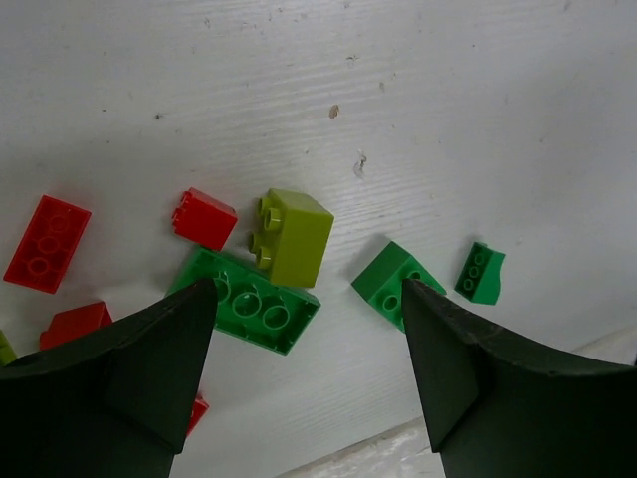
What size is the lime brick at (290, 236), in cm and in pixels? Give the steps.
Actual span ≈ 4.0 cm
Opposite edges: (282, 285), (299, 193)
Apparent span = sqrt((299 - 282)^2 + (285 - 193)^2) = 94 px
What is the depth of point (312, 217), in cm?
14.7
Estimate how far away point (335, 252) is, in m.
0.193
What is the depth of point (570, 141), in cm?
22.0
